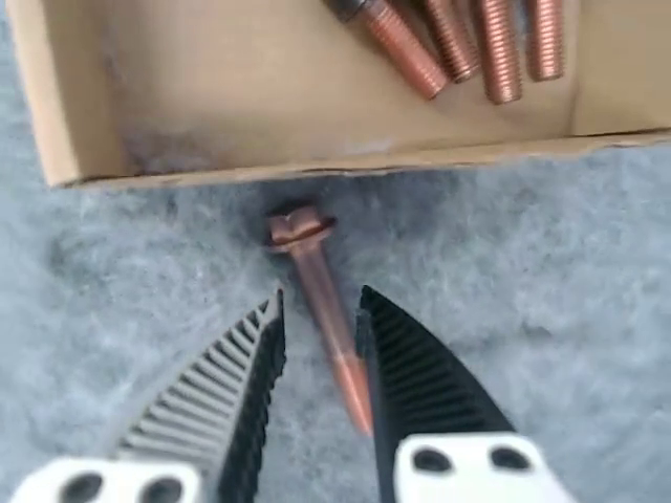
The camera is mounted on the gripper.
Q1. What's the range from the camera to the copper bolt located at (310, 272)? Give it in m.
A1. around 0.132m

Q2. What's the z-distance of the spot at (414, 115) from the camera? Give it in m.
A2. around 0.134m

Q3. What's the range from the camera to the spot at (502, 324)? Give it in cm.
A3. around 14.7cm

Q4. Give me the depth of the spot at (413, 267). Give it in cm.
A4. around 14.0cm

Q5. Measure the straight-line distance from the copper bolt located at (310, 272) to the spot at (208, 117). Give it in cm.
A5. around 5.0cm

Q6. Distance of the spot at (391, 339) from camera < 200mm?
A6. yes

